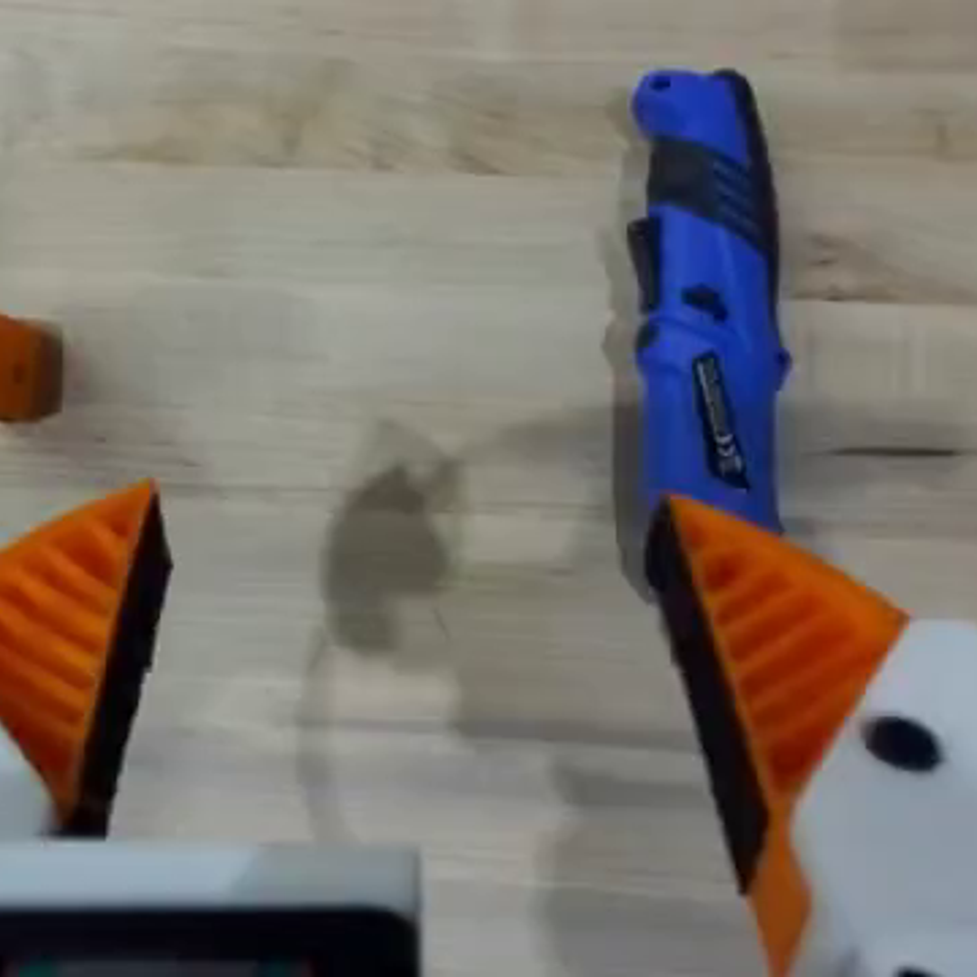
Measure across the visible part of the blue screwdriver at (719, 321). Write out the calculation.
Actual size ≈ 4.8 cm
Endpoints: (642, 320), (778, 323)
Size in the image = √((778 − 642)² + (323 − 320)²) = 136 px
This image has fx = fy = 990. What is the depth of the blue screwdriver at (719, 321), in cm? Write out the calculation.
Distance = focal length × actual size ÷ size in the image = 990 × 4.8 ÷ 136 = 34.9 cm
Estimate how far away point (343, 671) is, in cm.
39.9
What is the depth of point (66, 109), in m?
0.413
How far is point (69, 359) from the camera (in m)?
0.410
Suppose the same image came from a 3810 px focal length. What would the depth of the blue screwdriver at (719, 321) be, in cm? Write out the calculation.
Distance = focal length × actual size ÷ size in the image = 3810 × 4.8 ÷ 136 = 134.5 cm
